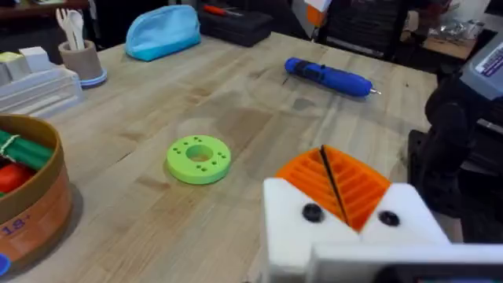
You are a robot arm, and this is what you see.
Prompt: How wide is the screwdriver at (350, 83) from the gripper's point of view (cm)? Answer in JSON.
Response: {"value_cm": 4.3}

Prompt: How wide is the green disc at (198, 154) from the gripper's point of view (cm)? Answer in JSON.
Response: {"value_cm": 8.4}

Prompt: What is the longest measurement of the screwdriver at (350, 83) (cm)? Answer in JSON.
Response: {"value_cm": 23.9}

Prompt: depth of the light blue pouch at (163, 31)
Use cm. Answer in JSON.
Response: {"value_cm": 68.2}

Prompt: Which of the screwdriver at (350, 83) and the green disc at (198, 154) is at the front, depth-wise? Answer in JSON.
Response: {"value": "green disc"}

